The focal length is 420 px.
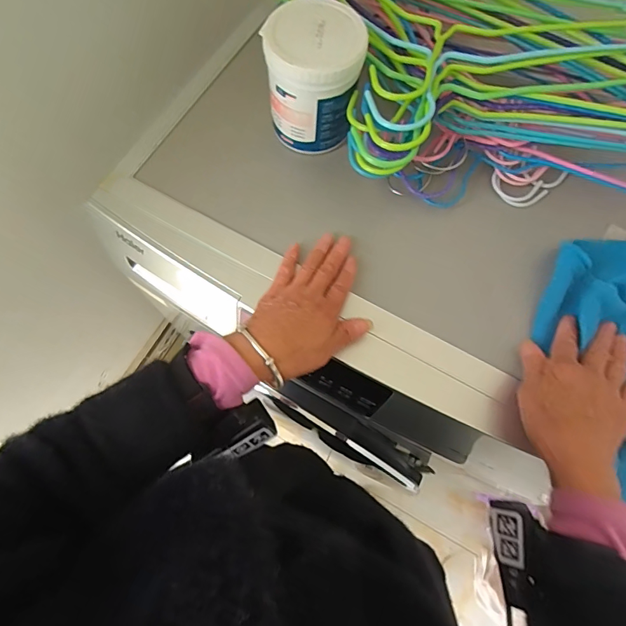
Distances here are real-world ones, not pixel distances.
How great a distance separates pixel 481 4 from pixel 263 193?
0.31m

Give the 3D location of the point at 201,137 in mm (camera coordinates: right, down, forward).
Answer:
(-131, -208, 489)

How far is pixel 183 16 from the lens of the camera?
70.2 centimetres

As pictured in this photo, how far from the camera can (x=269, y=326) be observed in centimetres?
35.4

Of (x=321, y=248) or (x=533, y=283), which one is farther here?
(x=533, y=283)

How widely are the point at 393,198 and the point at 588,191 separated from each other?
0.21 m

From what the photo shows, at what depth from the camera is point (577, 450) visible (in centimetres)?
31.6

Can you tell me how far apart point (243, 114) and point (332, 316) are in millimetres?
298

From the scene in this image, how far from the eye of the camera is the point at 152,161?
0.47 m

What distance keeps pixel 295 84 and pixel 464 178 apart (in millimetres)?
199

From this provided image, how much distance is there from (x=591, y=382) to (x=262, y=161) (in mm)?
409

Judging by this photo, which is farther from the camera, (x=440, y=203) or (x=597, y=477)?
(x=440, y=203)

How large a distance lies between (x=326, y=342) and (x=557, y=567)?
9.16 inches

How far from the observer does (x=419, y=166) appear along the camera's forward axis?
1.439ft

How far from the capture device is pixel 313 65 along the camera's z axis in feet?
1.19

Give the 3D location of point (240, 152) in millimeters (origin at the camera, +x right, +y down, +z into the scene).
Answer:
(-88, -196, 505)

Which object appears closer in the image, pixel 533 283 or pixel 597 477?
pixel 597 477

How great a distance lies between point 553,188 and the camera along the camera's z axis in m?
0.47

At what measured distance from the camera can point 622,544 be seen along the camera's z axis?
0.929 ft

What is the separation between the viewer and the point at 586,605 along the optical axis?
0.980 feet

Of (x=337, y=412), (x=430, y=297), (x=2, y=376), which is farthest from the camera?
(x=2, y=376)

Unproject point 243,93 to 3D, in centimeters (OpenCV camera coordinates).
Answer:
(-8.5, -26.9, 50.7)

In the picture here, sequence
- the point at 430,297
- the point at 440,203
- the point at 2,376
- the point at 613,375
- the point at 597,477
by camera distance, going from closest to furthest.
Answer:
the point at 597,477, the point at 613,375, the point at 440,203, the point at 430,297, the point at 2,376
